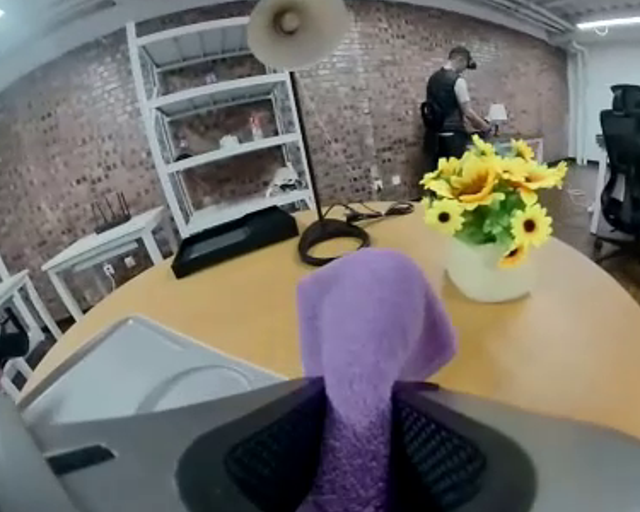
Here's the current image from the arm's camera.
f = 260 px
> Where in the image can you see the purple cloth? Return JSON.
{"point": [364, 314]}
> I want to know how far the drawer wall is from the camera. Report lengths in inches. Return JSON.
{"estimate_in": null}
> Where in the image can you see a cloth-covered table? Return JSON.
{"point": null}
